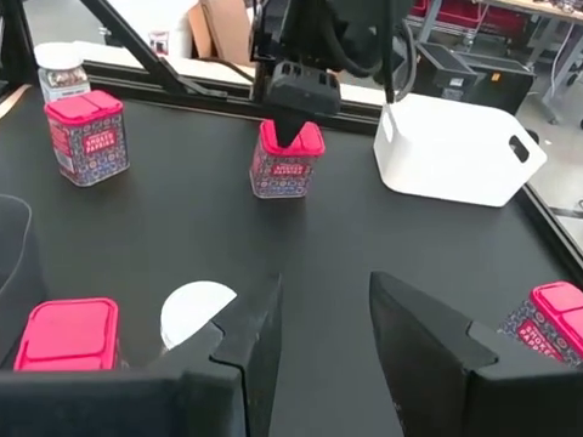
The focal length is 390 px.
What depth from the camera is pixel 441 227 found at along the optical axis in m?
0.486

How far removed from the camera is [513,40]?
374.6 centimetres

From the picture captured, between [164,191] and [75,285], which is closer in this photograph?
[75,285]

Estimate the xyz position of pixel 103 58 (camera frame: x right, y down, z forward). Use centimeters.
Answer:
(-30.4, -25.9, 63.1)

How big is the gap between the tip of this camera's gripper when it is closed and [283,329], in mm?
241

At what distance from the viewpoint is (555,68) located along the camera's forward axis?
3.582m

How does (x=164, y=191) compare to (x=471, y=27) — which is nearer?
(x=164, y=191)

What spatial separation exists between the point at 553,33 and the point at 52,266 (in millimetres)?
4495

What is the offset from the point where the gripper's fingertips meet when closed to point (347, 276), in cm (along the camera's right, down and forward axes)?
(4.8, 3.9, 28.8)

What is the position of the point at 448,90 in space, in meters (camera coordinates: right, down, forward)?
(0.853, -0.696, 2.146)

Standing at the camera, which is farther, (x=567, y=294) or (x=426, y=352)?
(x=567, y=294)

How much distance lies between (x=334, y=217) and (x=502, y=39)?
13.788ft

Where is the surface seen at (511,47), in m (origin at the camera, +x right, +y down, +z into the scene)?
(2.107, -1.631, 3.771)

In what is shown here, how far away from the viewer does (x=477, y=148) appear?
487mm

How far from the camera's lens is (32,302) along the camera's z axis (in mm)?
300

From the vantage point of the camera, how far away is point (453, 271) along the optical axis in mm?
431

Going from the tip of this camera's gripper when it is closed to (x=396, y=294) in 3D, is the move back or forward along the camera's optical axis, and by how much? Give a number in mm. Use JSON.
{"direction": "back", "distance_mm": 22}

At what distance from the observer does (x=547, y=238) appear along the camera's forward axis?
1.634ft

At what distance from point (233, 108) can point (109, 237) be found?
0.983 ft

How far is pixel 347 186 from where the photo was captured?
51.6 cm

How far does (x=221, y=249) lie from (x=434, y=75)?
2.054m

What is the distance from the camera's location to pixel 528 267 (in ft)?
1.499

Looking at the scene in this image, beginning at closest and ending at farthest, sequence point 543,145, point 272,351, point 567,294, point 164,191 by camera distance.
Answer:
point 272,351, point 567,294, point 164,191, point 543,145

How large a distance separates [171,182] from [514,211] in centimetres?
45.3

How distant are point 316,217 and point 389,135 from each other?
0.532ft

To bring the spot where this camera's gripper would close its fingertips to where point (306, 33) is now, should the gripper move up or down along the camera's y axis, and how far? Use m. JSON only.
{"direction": "up", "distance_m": 0.173}

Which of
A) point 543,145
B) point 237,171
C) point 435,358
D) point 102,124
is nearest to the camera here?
point 435,358
